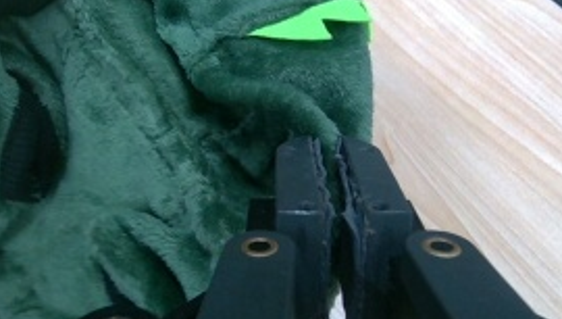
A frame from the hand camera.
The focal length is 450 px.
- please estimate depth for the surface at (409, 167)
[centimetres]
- 25.4 cm.
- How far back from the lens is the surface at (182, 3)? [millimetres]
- 151 mm.
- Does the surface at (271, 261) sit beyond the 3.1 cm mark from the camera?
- Yes.
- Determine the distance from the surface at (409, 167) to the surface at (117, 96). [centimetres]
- 17.3 cm.
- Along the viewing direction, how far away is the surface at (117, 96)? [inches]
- 5.1 in.
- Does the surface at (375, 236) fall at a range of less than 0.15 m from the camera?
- Yes.
